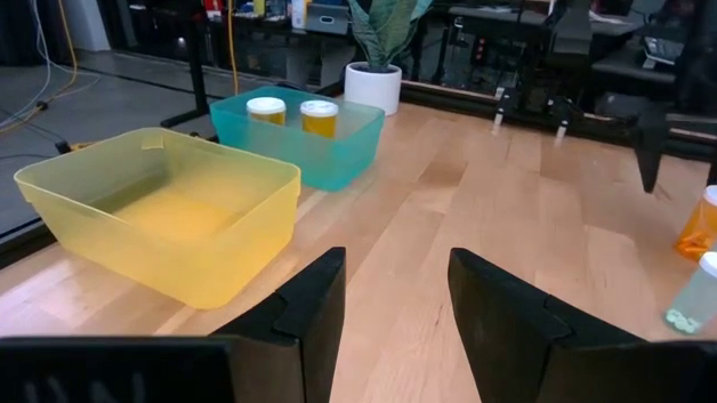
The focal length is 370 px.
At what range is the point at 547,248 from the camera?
13.84 inches

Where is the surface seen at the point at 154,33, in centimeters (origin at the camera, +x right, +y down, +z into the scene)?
(-200.0, -164.9, 363.8)

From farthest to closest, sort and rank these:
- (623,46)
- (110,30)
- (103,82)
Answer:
(110,30), (103,82), (623,46)

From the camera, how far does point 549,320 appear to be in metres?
0.063

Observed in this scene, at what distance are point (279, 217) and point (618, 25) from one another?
1.210m

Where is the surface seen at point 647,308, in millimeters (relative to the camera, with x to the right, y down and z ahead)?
(234, 87, 291)

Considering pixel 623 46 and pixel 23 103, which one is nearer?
pixel 623 46

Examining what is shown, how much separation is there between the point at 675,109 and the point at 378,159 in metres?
0.325

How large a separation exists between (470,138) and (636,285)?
12.86 inches

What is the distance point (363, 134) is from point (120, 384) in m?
0.383

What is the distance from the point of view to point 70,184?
1.001ft

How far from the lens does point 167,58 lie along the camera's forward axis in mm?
3829

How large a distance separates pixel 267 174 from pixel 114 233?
12.3 cm

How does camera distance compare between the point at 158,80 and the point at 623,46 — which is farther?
the point at 158,80

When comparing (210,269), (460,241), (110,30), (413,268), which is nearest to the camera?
(210,269)

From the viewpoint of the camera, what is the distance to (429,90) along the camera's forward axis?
73.4 cm

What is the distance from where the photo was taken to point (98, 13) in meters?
3.566

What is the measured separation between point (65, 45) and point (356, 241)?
4.392 meters

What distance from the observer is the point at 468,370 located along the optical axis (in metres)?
0.234

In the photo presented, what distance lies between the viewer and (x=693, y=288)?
0.262 metres

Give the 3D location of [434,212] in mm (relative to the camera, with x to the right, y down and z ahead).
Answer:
(81, 12, 392)

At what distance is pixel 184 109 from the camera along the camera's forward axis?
286.4cm

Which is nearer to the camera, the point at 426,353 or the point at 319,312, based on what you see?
the point at 319,312
